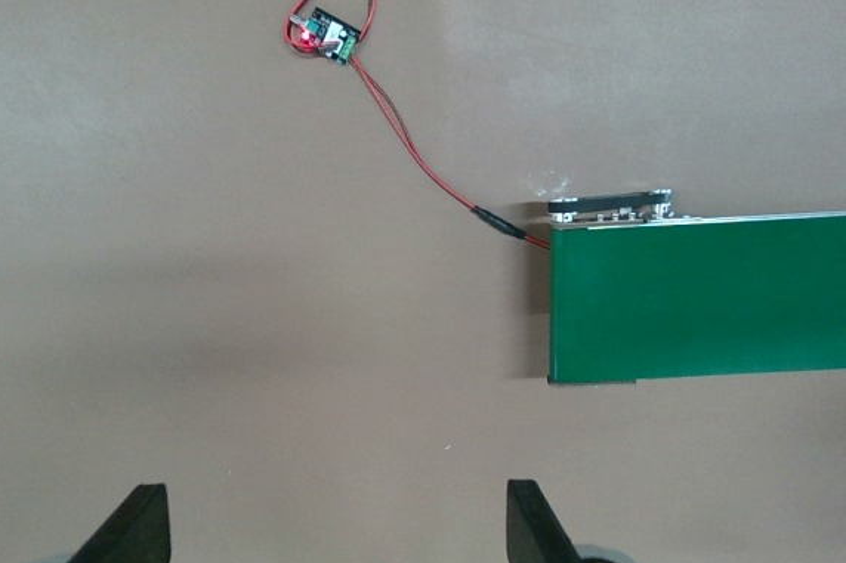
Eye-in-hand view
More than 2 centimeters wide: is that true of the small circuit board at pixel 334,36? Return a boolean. true
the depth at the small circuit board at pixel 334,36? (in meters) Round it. 0.54 meters
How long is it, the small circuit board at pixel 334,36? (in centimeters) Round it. 5 centimeters
